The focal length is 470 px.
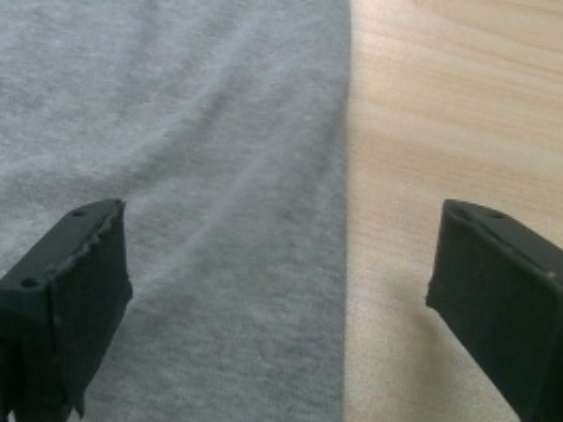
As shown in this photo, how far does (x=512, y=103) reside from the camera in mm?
149

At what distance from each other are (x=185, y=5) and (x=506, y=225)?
0.127 m

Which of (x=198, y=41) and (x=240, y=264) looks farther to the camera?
(x=198, y=41)

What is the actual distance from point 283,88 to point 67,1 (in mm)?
87

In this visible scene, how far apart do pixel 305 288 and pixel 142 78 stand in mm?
83

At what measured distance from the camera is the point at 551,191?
136mm

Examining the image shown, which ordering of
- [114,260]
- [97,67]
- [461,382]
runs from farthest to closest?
[97,67] → [461,382] → [114,260]

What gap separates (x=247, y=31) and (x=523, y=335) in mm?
121

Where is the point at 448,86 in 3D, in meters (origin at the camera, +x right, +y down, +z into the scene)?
(0.053, -0.040, 0.152)

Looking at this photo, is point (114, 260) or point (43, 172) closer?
point (114, 260)

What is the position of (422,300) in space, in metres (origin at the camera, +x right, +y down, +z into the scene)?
(0.035, 0.022, 0.120)

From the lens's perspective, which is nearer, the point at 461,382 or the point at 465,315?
the point at 465,315

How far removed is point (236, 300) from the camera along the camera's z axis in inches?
4.43

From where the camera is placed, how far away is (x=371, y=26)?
16.4 cm

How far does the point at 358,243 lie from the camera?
4.98 inches

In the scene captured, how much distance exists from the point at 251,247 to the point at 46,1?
120mm

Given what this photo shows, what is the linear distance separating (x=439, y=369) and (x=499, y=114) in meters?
0.080

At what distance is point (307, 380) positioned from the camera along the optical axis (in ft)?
0.348

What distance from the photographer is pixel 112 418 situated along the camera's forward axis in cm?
10.0

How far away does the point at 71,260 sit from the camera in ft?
0.220

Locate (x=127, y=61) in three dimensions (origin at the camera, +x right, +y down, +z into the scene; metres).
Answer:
(-0.050, -0.049, 0.145)

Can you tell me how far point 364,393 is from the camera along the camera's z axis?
110 millimetres

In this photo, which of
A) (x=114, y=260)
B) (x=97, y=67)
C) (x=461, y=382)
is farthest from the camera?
(x=97, y=67)
